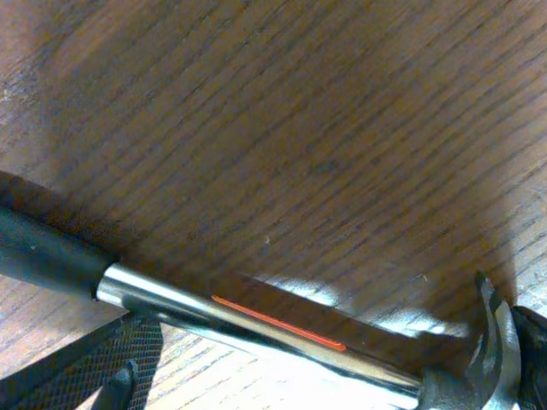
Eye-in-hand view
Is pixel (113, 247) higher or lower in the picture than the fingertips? higher
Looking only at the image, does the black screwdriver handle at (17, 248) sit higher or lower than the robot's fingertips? higher
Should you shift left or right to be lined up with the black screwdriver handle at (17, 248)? left
